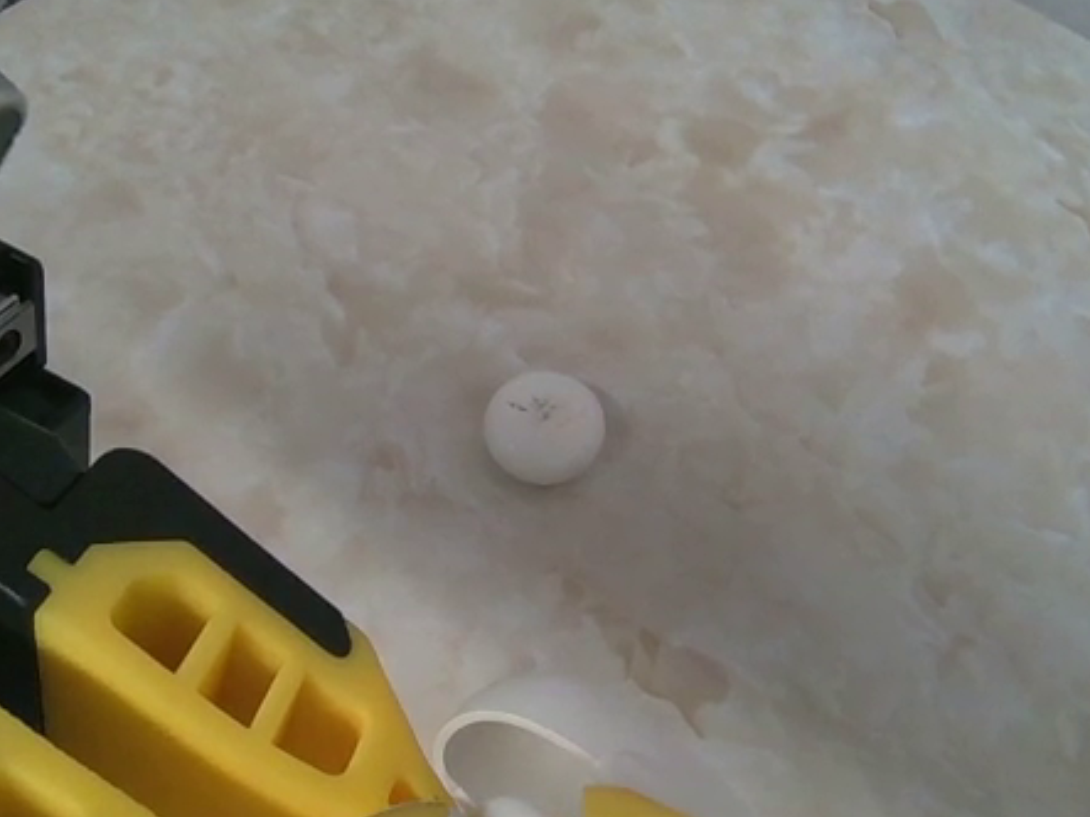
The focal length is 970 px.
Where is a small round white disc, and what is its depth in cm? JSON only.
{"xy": [542, 417], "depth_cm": 39.4}
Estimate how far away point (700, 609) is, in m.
0.379
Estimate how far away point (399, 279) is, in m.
0.452
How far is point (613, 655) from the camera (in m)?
0.371
